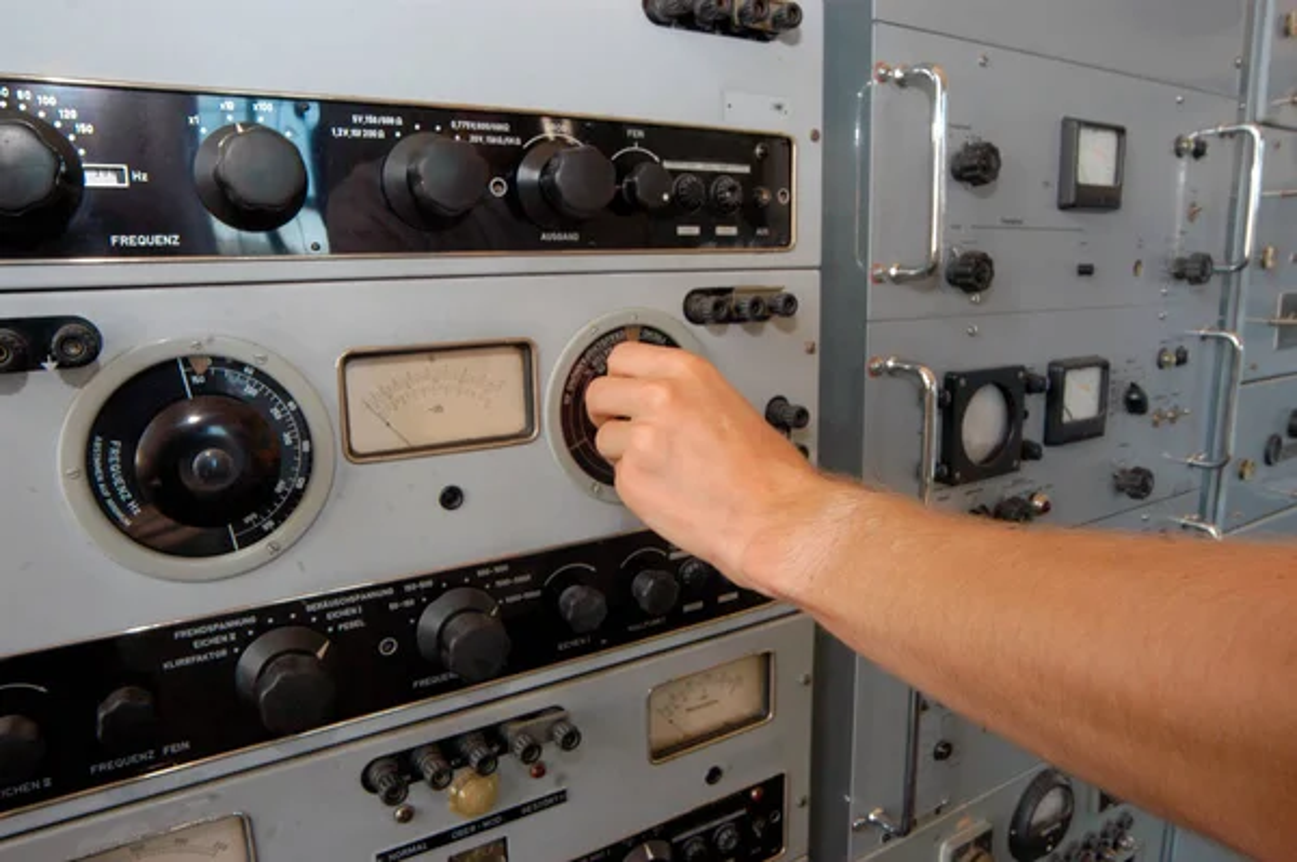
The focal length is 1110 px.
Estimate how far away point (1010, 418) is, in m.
0.755
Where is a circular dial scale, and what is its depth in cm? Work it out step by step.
Pixel: (199, 456)
Edge pixels: (87, 467), (310, 446)
Size in the image = √((310 − 87)² + (467 − 446)²) = 224 px
Real size ≈ 9.5 cm
Distance from the camera = focal length × real size / size in the image = 1110 × 9.5 / 224 = 47.1 cm
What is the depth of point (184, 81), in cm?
45.6
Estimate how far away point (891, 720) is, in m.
0.728
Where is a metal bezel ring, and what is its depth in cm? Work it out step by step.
Pixel: (163, 560)
Edge pixels: (59, 469), (333, 450)
Size in the image = √((333 − 59)² + (469 − 450)²) = 275 px
Real size ≈ 11.6 cm
Distance from the camera = focal length × real size / size in the image = 1110 × 11.6 / 275 = 46.8 cm
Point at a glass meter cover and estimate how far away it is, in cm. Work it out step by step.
Pixel: (437, 400)
Edge pixels: (342, 409), (535, 387)
Size in the image = √((535 − 342)² + (409 − 387)²) = 194 px
Real size ≈ 9.3 cm
Distance from the camera = focal length × real size / size in the image = 1110 × 9.3 / 194 = 53.2 cm
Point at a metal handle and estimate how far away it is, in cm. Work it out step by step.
Pixel: (939, 163)
Edge pixels: (921, 279), (926, 63)
Size in the image = √((926 − 921)² + (279 − 63)²) = 216 px
Real size ≈ 12.6 cm
Distance from the camera = focal length × real size / size in the image = 1110 × 12.6 / 216 = 64.8 cm
